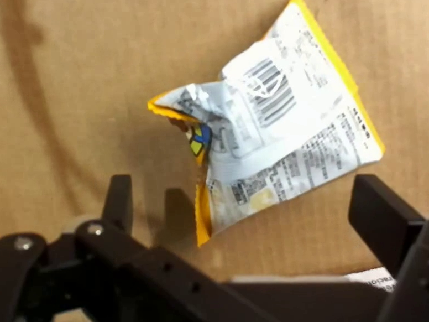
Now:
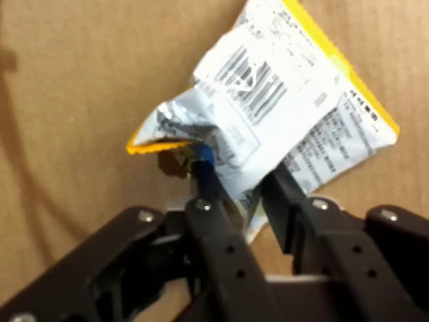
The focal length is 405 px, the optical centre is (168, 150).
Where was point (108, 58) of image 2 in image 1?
[146, 65]
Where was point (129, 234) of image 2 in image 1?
on the gripper
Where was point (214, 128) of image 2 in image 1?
moved
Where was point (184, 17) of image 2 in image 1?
[213, 27]
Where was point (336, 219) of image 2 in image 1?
on the gripper
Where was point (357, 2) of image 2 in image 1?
[368, 9]
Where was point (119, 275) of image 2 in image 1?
on the gripper
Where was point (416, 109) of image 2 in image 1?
[416, 102]
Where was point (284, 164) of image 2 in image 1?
moved
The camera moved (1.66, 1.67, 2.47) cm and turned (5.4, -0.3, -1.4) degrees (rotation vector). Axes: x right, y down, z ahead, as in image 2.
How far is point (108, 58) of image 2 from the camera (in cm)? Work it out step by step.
Same point in image 1: (146, 65)
Lens distortion: small
Corrected for the turn = (146, 65) rotated by (-5.4, 0.3, 1.4) degrees = (150, 104)
Parallax in y = 104 - 58 = 46 px
Pixels from centre = 104 - 150 = -46 px
Depth = (focal length * move down - pixels from centre * move ahead) / parallax = (405 * 1.67 - (-46) * 2.47) / 46 = (676.35 - (-113.62)) / 46 = 789.97 / 46 = 17.2 cm
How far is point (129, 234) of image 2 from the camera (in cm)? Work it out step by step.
Same point in image 1: it moves with the camera, so can't triangulate
Depth by eye: about 11.1 cm
